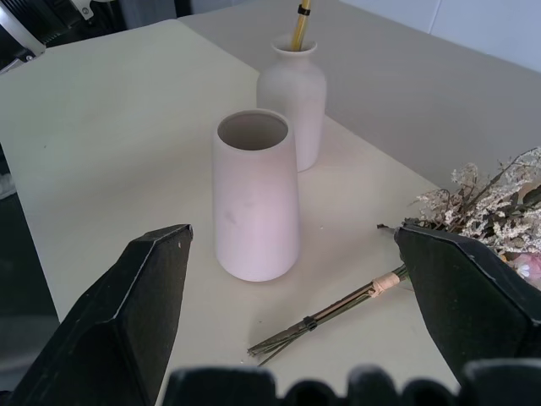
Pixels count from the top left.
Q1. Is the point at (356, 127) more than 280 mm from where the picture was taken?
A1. yes

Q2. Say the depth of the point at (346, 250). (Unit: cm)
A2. In this image, the depth of the point at (346, 250) is roughly 32.7 cm.

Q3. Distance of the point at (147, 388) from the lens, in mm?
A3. The estimated depth of the point at (147, 388) from the camera is 66 mm.

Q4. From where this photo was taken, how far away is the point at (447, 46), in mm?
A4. The camera sees the point at (447, 46) at a depth of 682 mm.

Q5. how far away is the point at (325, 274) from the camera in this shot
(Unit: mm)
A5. The range from the camera to the point at (325, 274) is 308 mm.

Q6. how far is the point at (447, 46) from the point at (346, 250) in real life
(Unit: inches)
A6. Measured in 3D, the distance from the point at (346, 250) to the point at (447, 46) is 23.3 in.

